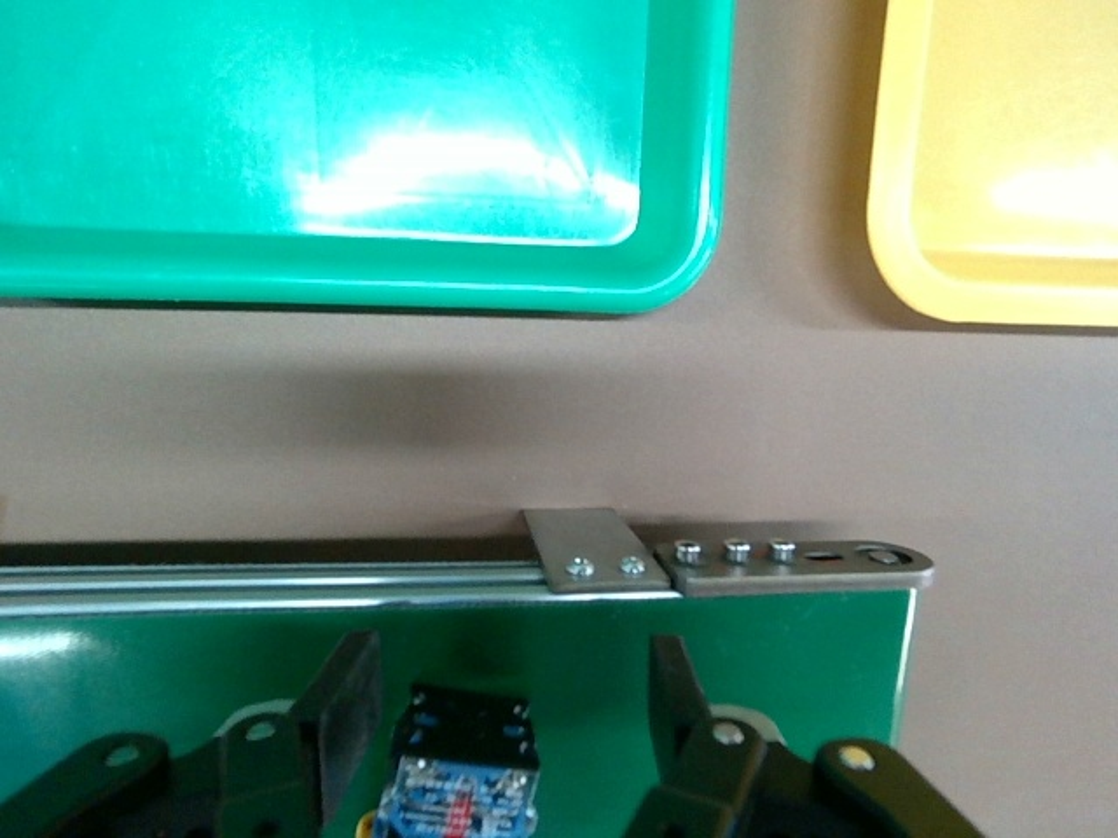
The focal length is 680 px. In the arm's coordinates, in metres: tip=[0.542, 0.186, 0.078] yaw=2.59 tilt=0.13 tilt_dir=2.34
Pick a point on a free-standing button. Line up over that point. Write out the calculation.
Free-standing button: pixel (458, 769)
Going straight down, the gripper lands at: (514, 638)
Error right in the picture ~ -0.015 m
Error up in the picture ~ -0.020 m
Picture right, in the arm's axes = (cos(yaw), sin(yaw)) = (cos(2.59), sin(2.59)) = (-0.852, 0.524)
Picture up, in the arm's axes = (-sin(yaw), cos(yaw)) = (-0.524, -0.852)
Move = error right * picture right + error up * picture up = -0.015 * (-0.852, 0.524) + (-0.020) * (-0.524, -0.852) = (0.023, 0.009) m
New position = tip + move = (0.542, 0.186) + (0.023, 0.009) = (0.565, 0.195) m
Length of the move = sqrt(0.023**2 + 0.009**2) = 0.025 m
Lined up before moving (within 0.02 m)? 0.025 >= 0.02, so no
